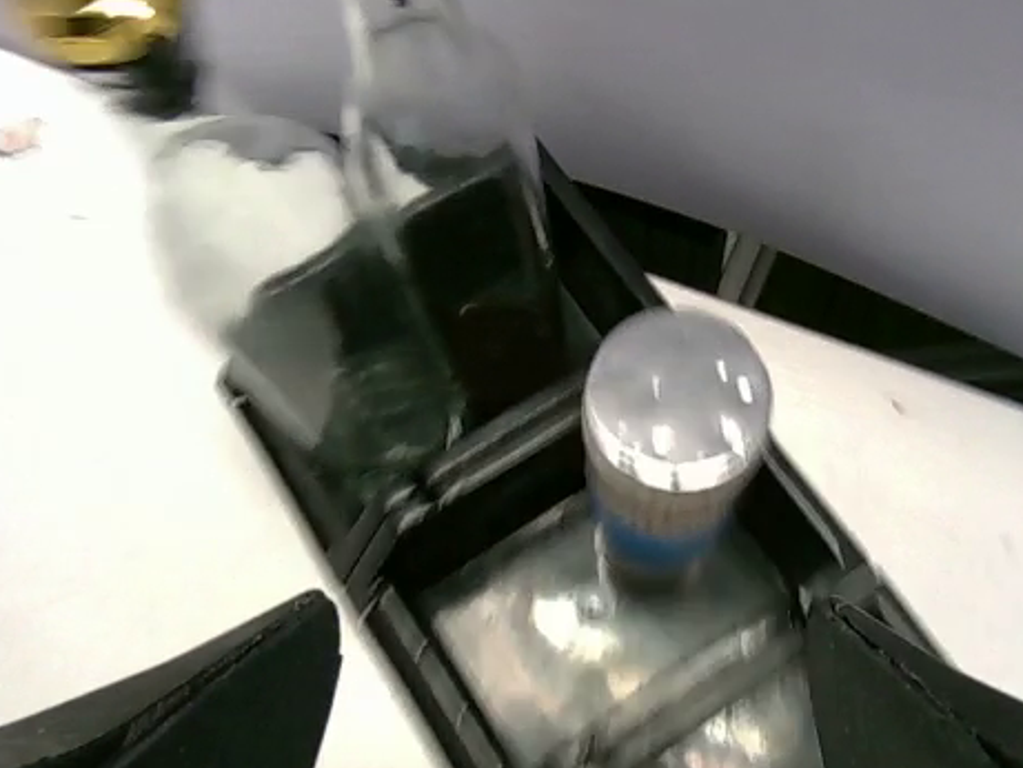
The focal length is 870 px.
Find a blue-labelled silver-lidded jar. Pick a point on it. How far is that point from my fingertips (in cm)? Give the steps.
Where the fingertips would meet: at (571, 614), depth ≈ 14.9 cm
Blue-labelled silver-lidded jar: at (680, 382), depth ≈ 26.5 cm
Forward = object depth - fingertip depth = 26.5 - 14.9 = 11.6 cm
Right of the fingertips ≈ 2.8 cm
Down from the fingertips ≈ -5.7 cm
Total distance = sqrt(forward^2 + right^2 + down^2) = sqrt(11.6^2 + 2.8^2 + (-5.7)^2) = 13.2 cm
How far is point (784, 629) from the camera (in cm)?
31.7
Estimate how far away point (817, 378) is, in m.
0.431
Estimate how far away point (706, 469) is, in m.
0.260
